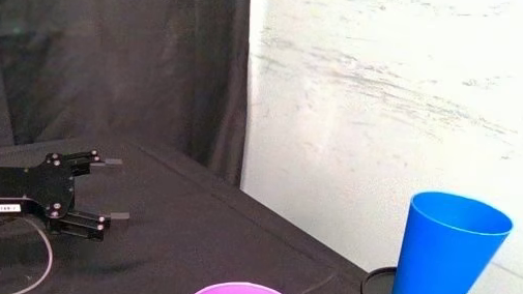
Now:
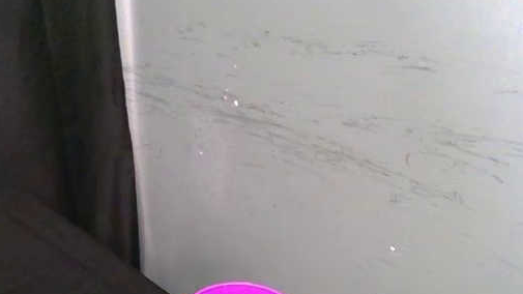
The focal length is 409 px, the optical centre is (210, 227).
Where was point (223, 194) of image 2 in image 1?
[327, 151]
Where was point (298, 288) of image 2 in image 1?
[392, 241]
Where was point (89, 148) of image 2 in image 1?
[206, 102]
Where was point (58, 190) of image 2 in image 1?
[176, 138]
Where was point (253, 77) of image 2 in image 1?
[374, 39]
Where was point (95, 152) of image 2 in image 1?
[211, 107]
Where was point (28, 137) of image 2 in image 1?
[159, 87]
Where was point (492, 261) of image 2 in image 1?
out of view
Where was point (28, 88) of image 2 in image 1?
[165, 43]
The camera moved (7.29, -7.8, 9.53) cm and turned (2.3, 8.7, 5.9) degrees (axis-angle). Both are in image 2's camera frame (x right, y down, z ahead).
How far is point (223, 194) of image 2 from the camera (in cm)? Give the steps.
Same point in image 1: (327, 151)
Lens distortion: small
With the camera's turn undone = (327, 151) rotated by (-2.3, -8.7, -5.9) degrees = (254, 162)
Disparity in y = 162 − 194 = -32 px
Pixels from centre = 162 − 227 = -65 px
Depth = (focal length × move down − pixels from centre × move ahead) ÷ disparity = (409 × (-7.8) − (-65) × 9.53) ÷ (-32) = (-3190.2 − (-619.45)) ÷ (-32) = -2570.75 ÷ (-32) = 80.3 cm
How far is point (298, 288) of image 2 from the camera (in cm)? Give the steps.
Same point in image 1: (392, 241)
Lens distortion: small
With the camera's turn undone = (392, 241) rotated by (-2.3, -8.7, -5.9) degrees = (323, 242)
Disparity in y = 242 − 288 = -46 px
Pixels from centre = 242 − 227 = 15 px
Depth = (focal length × move down − pixels from centre × move ahead) ÷ disparity = (409 × (-7.8) − 15 × 9.53) ÷ (-46) = (-3190.2 − 142.95) ÷ (-46) = -3333.15 ÷ (-46) = 72.5 cm
